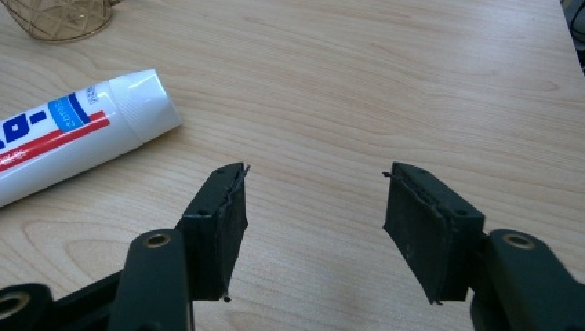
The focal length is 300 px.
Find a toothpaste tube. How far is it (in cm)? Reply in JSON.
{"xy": [80, 130], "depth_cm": 15.0}
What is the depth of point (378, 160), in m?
0.179
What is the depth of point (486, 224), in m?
0.156
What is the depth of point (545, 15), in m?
0.280
